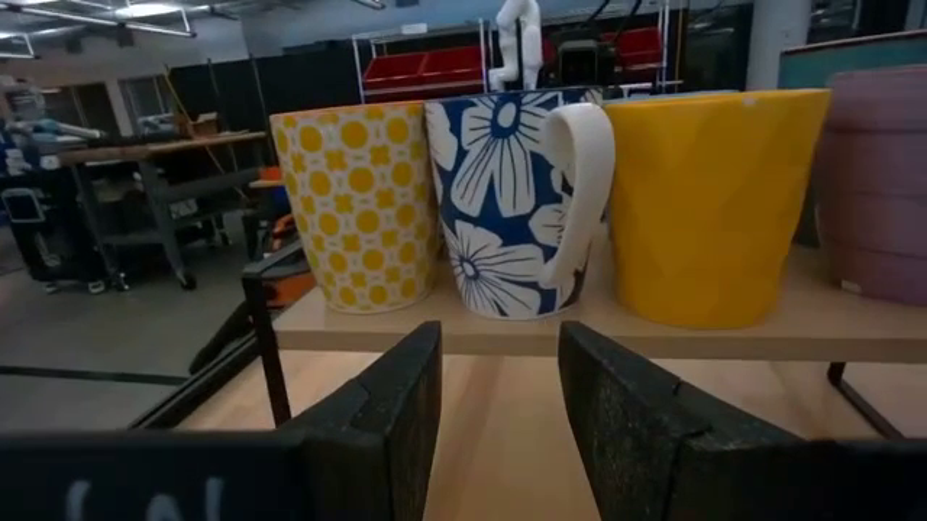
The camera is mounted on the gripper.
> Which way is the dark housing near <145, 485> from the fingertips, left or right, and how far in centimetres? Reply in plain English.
It's 3.4 cm to the left.
